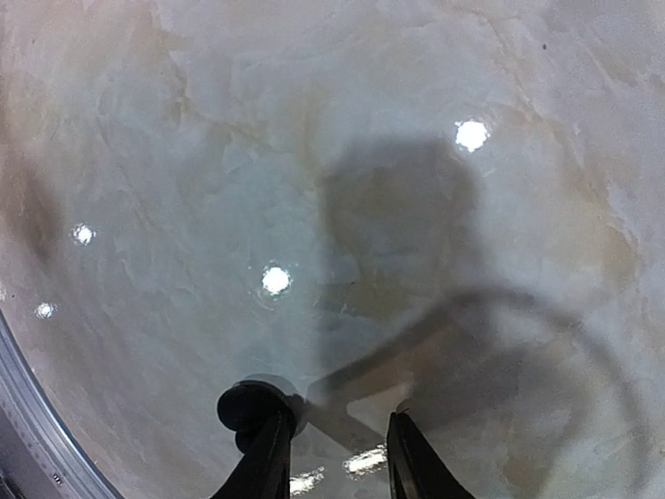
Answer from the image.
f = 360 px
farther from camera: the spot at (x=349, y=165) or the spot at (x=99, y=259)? The spot at (x=99, y=259)
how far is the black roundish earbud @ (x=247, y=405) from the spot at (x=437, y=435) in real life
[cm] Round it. ~6 centimetres
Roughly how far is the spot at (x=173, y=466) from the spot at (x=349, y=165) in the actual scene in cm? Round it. ~15 centimetres
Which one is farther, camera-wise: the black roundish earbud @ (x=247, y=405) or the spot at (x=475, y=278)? The black roundish earbud @ (x=247, y=405)
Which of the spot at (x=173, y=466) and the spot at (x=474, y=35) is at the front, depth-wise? The spot at (x=474, y=35)
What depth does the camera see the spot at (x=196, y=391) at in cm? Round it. ~11 centimetres
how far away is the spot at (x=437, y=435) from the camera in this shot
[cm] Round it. ~9 centimetres
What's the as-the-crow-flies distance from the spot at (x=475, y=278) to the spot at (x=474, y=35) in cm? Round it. ~6 centimetres
